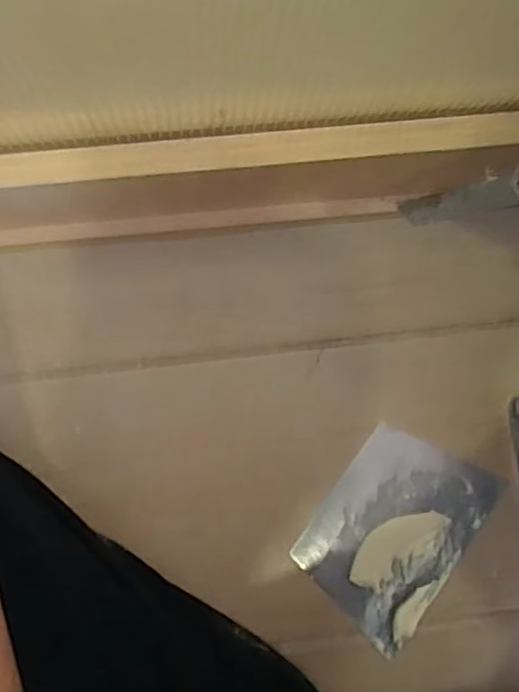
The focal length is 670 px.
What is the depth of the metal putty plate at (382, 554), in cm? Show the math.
Opposite edges: (488, 471), (376, 648)
True span: about 14.6 cm
Apparent span = sqrt((488 - 376)^2 + (648 - 471)^2) = 209 px
Depth = focal length * true span / apparent span = 670 * 14.6 / 209 = 46.8 cm
